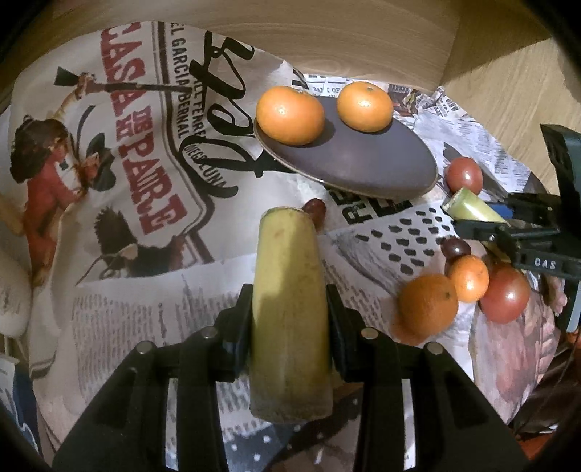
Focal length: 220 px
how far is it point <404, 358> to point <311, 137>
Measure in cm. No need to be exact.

~18cm

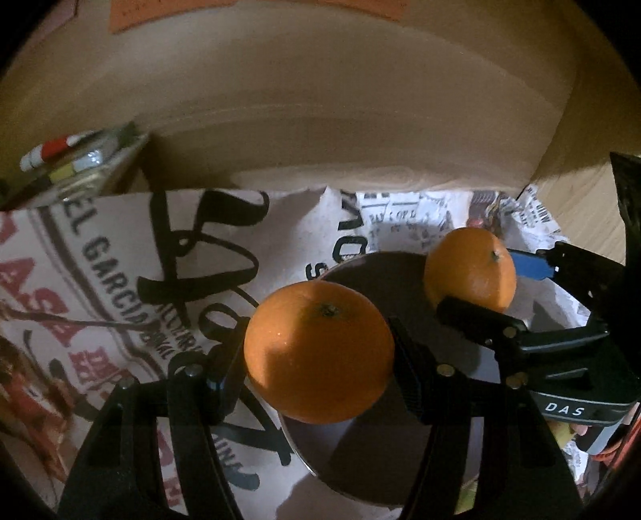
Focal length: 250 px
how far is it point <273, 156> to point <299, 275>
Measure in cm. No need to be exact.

~10cm

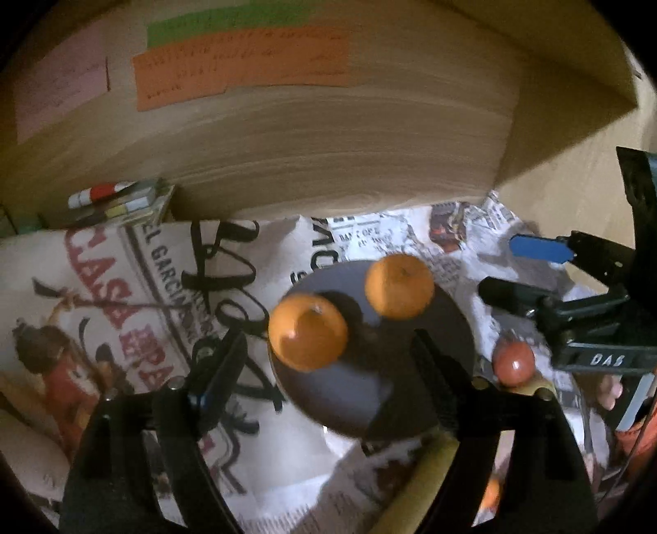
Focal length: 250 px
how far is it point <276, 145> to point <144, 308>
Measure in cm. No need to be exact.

~20cm

